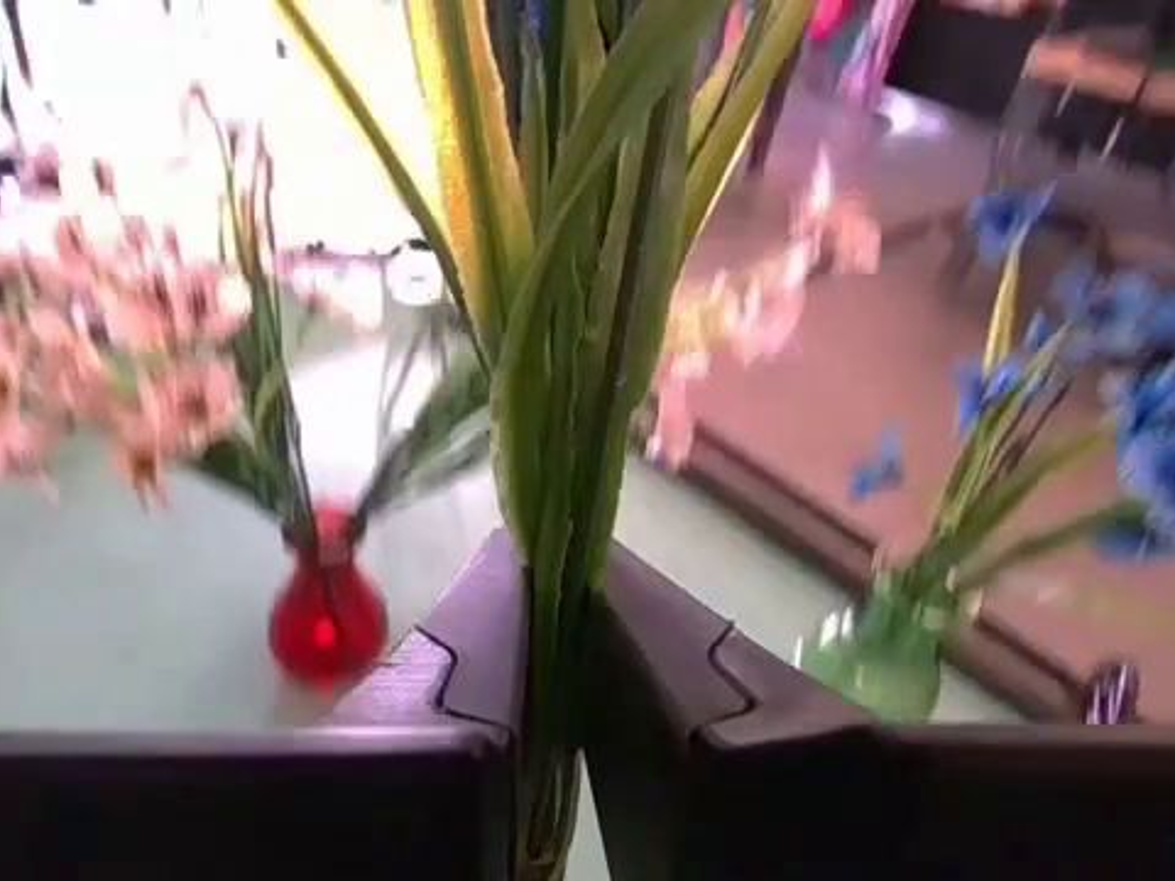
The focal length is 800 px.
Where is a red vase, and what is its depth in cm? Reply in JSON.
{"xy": [329, 610], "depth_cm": 43.5}
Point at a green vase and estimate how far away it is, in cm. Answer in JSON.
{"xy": [872, 647], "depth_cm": 40.0}
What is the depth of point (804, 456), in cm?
210.6
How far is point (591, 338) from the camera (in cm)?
9.2
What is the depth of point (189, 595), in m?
0.507
